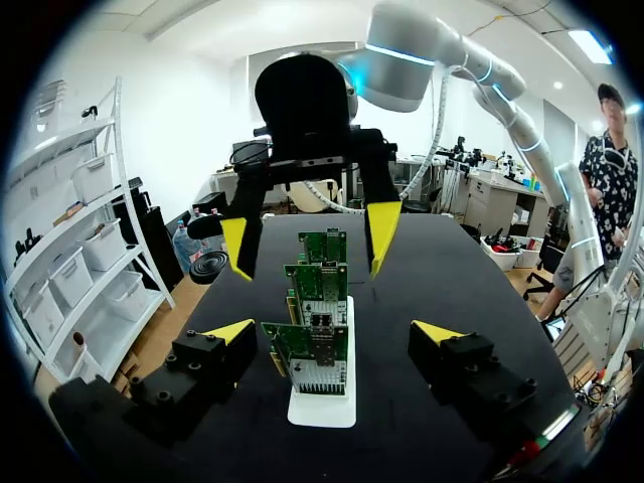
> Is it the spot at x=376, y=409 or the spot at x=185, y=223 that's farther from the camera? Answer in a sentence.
From the camera's viewpoint, the farther of the spot at x=376, y=409 and the spot at x=185, y=223 is the spot at x=185, y=223.
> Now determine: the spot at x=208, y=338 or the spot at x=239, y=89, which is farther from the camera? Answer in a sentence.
Ranking the spot at x=208, y=338 and the spot at x=239, y=89 by depth, the farther comes out as the spot at x=239, y=89.
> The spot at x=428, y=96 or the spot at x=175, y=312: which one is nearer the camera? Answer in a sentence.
Comparing how far the spot at x=428, y=96 and the spot at x=175, y=312 are from the camera, the nearer is the spot at x=175, y=312.
